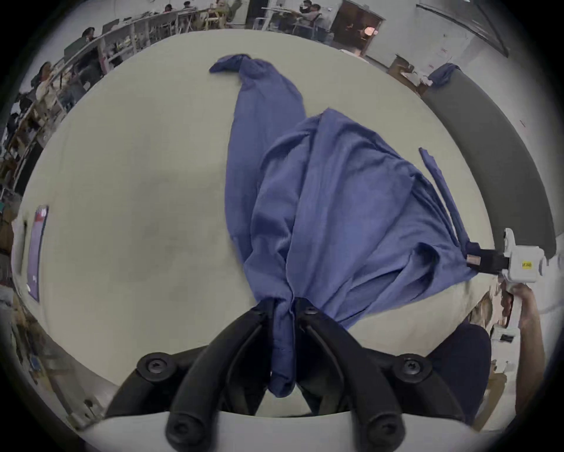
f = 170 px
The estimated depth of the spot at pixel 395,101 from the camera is 0.420 m.
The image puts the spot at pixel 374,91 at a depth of 0.385 m.
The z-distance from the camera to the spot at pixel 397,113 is 0.370 m.
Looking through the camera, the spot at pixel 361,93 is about 0.347 m away.
